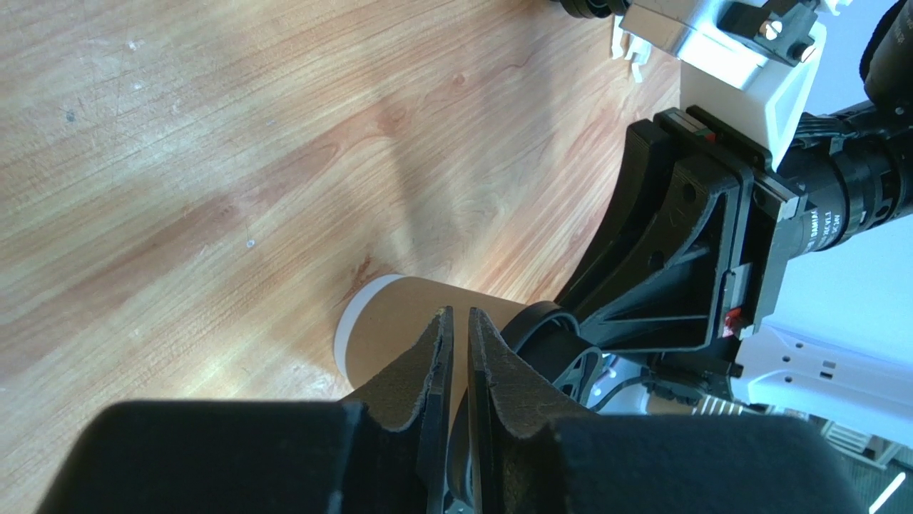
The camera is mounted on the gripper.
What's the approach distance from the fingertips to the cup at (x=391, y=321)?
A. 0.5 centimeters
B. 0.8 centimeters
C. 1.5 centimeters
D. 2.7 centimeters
D
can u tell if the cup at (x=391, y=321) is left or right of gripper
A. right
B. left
B
